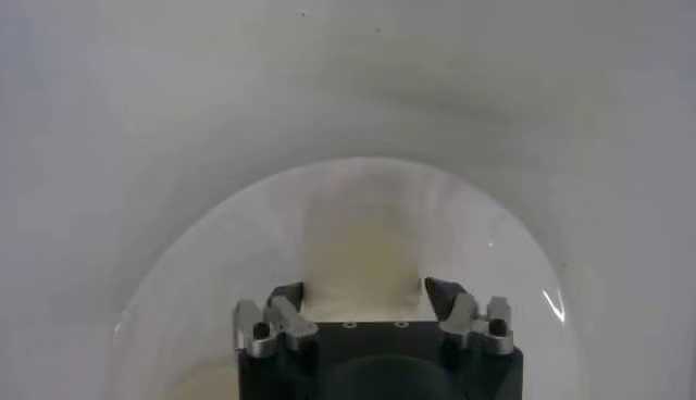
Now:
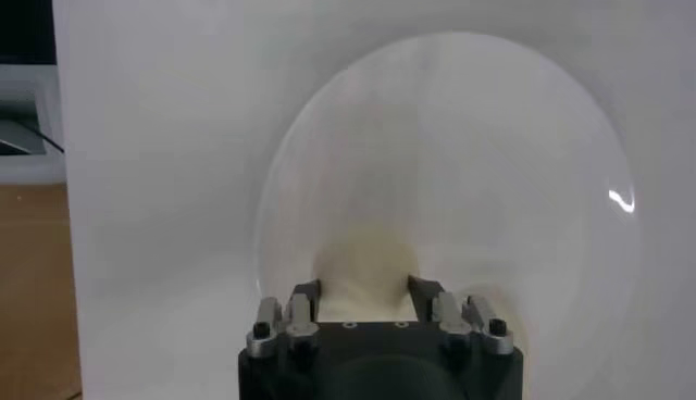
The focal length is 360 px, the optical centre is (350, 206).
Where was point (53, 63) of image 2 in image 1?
out of view
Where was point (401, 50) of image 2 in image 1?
[320, 166]
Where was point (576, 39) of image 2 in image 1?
[529, 163]
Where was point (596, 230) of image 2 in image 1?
[531, 378]
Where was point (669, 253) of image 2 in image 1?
out of view
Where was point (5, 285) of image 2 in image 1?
out of view
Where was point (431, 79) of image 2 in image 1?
[354, 200]
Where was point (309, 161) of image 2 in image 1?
[194, 285]
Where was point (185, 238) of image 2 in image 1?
[24, 365]
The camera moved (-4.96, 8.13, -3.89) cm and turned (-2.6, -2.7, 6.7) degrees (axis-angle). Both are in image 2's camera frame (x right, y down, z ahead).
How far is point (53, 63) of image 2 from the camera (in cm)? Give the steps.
Match in image 1: out of view, so can't triangulate
Estimated depth ≈ 69.1 cm
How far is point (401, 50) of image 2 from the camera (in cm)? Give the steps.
Match in image 1: (320, 166)
Lens distortion: small
With the camera's turn undone = (320, 166) rotated by (2.6, 2.7, -6.7) degrees = (331, 152)
Parallax in y = 152 - 50 = 102 px
Pixels from centre = 152 - 206 = -54 px
Depth = (focal length × move down - pixels from centre × move ahead) / parallax = (360 × 8.13 - (-54) × (-3.89)) / 102 = (2926.8 - 210.06) / 102 = 2716.74 / 102 = 26.6 cm
